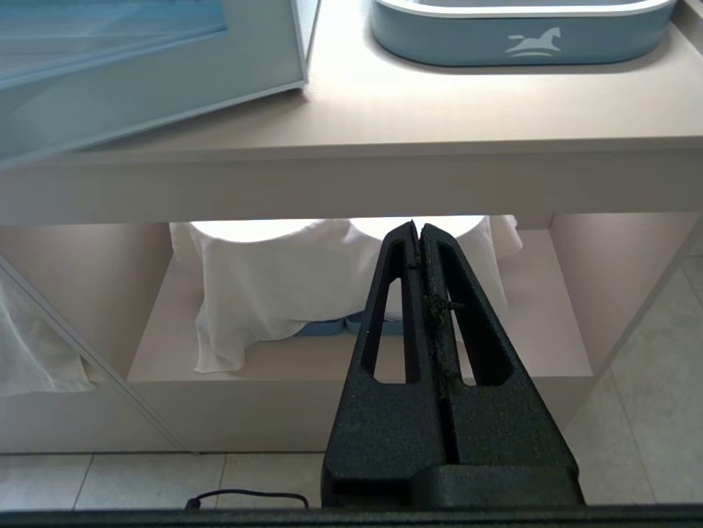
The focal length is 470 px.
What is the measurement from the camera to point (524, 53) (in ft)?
1.608

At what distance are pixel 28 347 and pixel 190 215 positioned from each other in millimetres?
527

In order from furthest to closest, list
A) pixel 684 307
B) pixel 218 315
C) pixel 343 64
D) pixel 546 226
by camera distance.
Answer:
pixel 684 307, pixel 546 226, pixel 218 315, pixel 343 64

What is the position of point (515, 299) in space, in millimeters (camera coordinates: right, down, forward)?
(317, 69, 904)

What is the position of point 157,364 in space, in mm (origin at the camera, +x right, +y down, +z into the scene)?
(-350, 182, 876)

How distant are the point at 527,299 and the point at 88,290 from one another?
0.764 meters

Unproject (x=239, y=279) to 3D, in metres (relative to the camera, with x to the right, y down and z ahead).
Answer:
(-0.177, 0.024, 0.762)

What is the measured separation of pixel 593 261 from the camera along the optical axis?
30.82 inches

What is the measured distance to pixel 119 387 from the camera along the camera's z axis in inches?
34.58

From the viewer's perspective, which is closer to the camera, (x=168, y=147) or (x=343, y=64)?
(x=168, y=147)

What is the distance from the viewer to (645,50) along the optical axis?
19.48 inches

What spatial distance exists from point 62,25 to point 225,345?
0.525 m

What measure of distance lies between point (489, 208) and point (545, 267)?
0.515 meters

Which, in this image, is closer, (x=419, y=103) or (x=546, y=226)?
(x=419, y=103)

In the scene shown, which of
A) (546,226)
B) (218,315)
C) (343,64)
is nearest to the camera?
(343,64)

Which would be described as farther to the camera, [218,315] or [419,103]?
[218,315]

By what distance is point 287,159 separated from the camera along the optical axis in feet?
1.489

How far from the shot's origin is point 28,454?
120.3 cm

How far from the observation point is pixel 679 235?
1.773ft

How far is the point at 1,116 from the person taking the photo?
0.397 meters

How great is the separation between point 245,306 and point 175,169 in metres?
0.372

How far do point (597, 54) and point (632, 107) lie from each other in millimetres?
83

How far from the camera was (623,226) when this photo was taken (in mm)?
676
